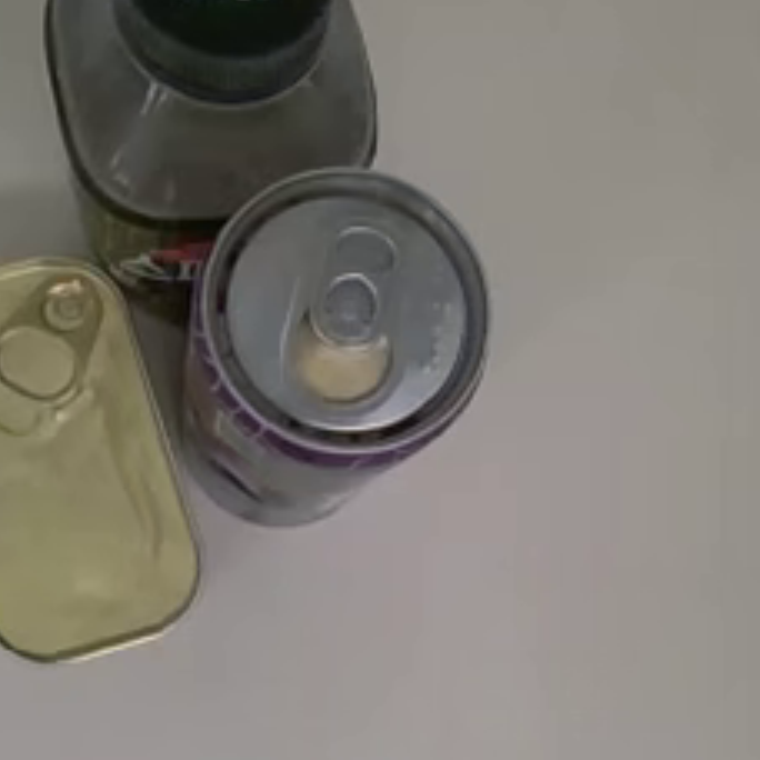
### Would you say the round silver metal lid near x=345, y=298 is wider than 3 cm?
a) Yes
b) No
a

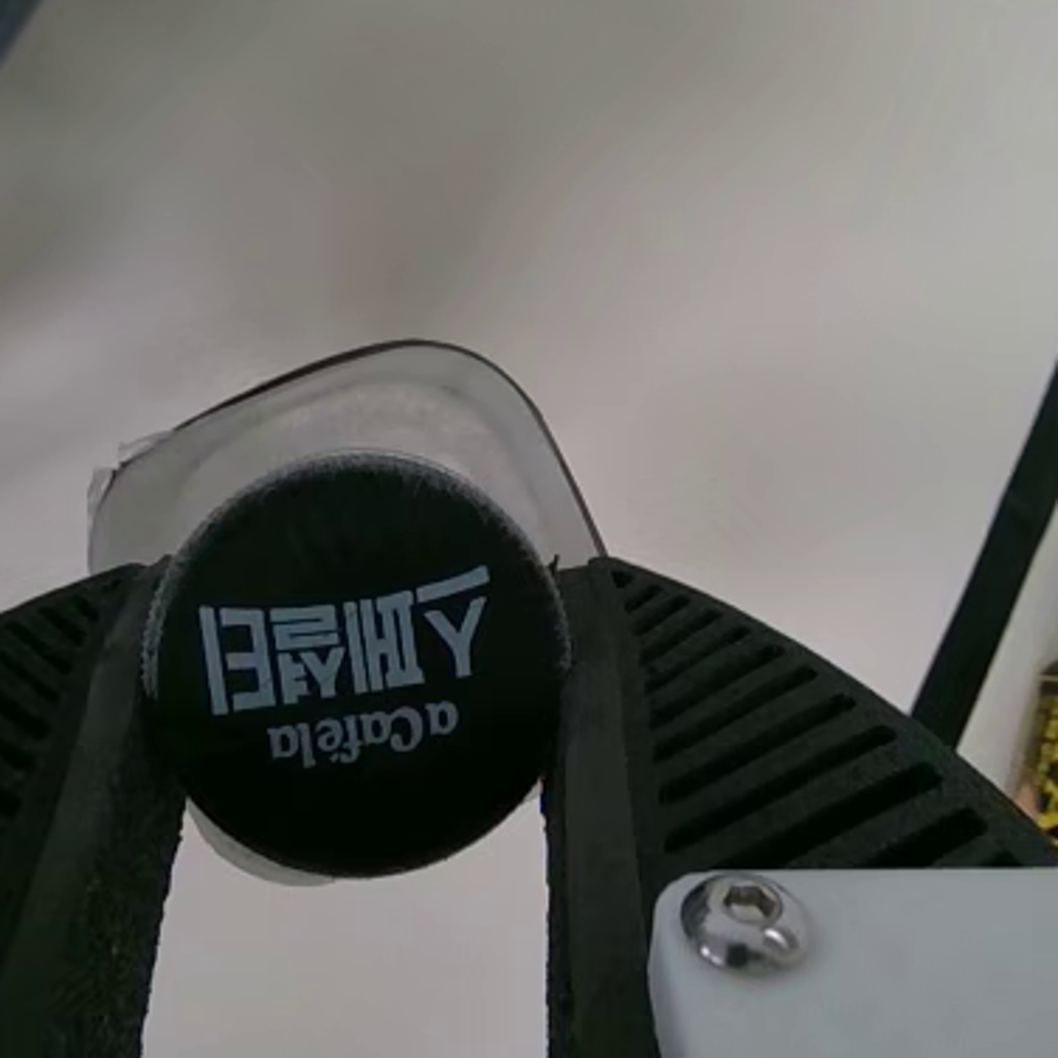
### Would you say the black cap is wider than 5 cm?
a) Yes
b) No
b

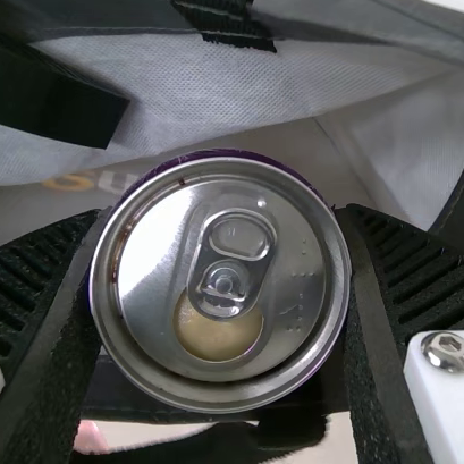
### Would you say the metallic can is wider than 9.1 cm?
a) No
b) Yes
a

